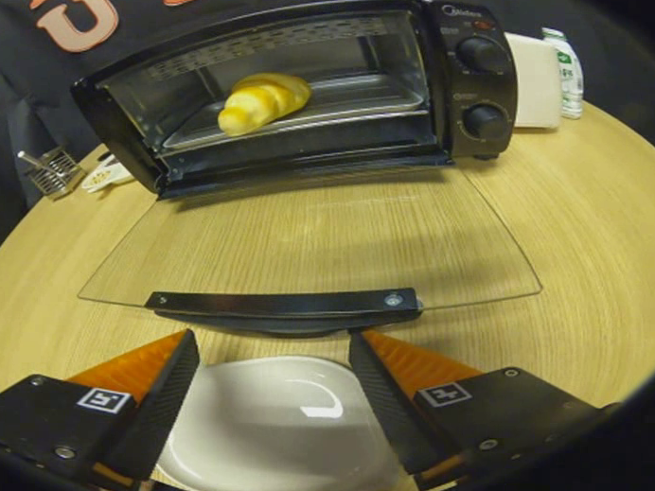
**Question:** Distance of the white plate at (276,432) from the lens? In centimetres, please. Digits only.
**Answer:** 13.6

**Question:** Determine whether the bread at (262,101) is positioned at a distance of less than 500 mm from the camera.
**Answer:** yes

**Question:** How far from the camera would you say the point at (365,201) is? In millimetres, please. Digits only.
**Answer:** 275

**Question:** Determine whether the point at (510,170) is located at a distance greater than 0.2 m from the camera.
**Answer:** yes

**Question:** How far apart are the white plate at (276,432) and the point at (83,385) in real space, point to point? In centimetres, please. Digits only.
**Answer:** 10.6

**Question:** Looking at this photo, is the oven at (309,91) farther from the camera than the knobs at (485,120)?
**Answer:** yes

